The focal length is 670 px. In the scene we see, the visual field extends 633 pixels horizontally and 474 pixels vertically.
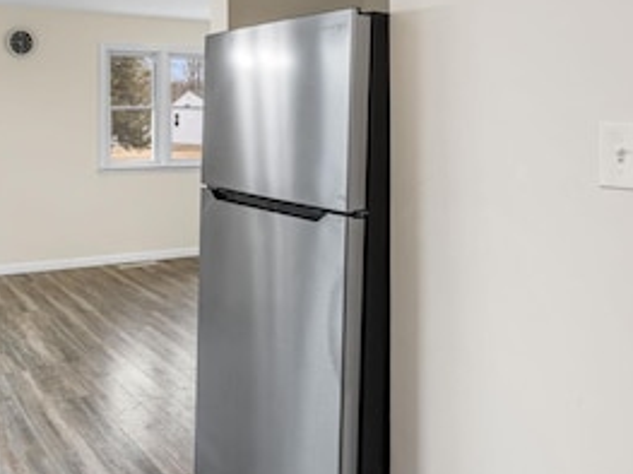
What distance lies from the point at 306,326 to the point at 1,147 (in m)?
4.27

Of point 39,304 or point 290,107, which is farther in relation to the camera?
point 39,304

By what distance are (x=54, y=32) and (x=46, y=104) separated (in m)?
0.64

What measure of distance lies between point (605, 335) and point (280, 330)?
810 millimetres

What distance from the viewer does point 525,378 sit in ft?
5.25

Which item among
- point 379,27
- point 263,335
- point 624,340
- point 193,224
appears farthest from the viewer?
point 193,224

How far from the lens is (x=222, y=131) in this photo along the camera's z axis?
2127 millimetres

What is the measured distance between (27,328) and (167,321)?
93 cm

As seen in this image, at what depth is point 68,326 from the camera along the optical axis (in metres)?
4.25

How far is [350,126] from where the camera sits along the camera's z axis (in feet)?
5.54

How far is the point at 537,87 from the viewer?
149 centimetres

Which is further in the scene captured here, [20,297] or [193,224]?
[193,224]

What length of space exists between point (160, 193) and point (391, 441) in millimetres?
4671

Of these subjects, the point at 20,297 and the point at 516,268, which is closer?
the point at 516,268

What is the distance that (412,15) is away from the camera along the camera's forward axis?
171cm

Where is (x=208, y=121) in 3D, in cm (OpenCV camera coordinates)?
(-36, -39, 220)

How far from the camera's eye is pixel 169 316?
464cm

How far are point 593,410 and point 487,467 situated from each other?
0.30 metres

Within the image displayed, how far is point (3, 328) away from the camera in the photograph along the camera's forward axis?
407 cm

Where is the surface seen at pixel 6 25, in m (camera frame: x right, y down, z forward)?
(-2.57, -1.75, 5.00)

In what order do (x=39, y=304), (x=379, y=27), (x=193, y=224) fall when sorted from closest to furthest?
(x=379, y=27) < (x=39, y=304) < (x=193, y=224)

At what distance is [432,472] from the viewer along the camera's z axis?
182cm

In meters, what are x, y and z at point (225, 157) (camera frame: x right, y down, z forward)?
(-0.30, -0.25, 2.12)
